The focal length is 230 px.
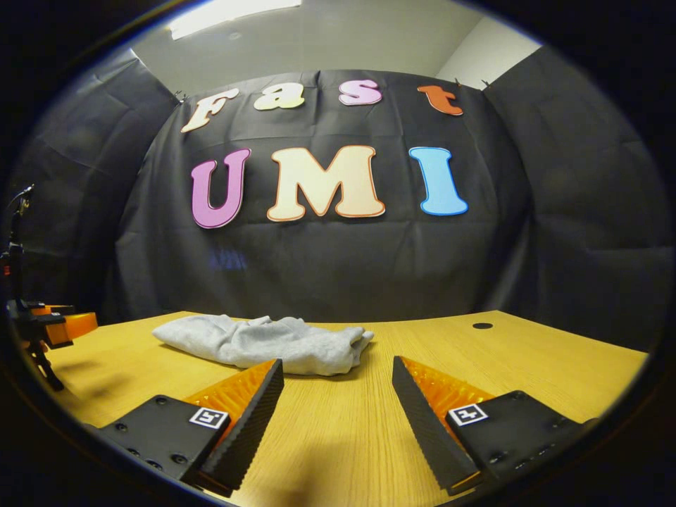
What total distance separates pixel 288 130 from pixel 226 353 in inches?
33.04

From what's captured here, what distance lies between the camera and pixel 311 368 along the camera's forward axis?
330 millimetres

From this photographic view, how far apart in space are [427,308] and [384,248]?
0.830ft

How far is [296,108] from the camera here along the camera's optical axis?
0.751 meters

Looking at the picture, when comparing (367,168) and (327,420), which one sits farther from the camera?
(367,168)

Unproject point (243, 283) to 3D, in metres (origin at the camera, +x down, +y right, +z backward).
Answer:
(0.110, -0.308, -0.688)

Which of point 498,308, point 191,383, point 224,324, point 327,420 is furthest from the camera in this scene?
point 498,308

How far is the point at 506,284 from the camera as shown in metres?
0.642

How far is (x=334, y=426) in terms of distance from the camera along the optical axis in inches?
7.68

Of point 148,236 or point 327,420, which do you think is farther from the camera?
point 148,236

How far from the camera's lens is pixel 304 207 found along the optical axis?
0.699 metres

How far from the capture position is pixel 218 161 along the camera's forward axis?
72.7 cm

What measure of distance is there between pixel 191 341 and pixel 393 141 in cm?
91.0

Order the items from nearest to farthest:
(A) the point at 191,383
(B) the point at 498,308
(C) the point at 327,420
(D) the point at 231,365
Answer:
(C) the point at 327,420 → (A) the point at 191,383 → (D) the point at 231,365 → (B) the point at 498,308

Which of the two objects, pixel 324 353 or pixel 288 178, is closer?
pixel 324 353

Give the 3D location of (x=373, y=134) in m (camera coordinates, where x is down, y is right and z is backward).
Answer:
(-0.501, 0.131, -0.725)

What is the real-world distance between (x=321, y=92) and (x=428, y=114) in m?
0.485

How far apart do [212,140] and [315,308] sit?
88.7cm

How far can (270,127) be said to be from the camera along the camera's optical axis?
73.5 cm

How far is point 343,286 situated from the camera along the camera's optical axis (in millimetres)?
670

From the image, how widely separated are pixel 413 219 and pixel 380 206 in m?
0.113

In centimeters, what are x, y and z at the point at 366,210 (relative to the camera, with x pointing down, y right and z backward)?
(-15.0, 8.8, -68.5)

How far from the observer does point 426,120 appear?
722 millimetres
